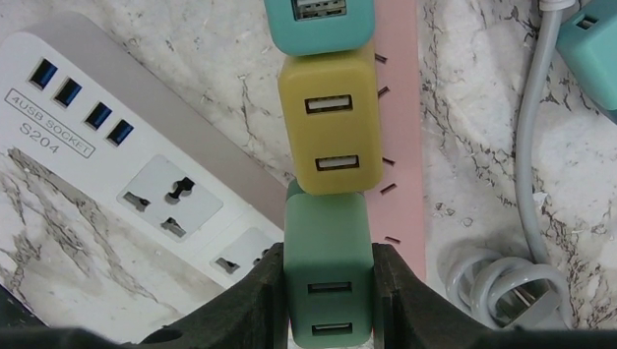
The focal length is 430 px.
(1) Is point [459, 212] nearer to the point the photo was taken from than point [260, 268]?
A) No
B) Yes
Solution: A)
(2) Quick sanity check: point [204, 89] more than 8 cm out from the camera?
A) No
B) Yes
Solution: B)
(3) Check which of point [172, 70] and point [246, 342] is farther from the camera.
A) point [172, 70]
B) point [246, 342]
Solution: A)
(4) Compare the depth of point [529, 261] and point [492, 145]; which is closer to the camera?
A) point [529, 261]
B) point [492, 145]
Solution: B)
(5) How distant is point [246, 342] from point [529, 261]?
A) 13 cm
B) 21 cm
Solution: B)
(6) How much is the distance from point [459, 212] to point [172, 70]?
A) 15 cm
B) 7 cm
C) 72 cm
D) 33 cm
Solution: A)
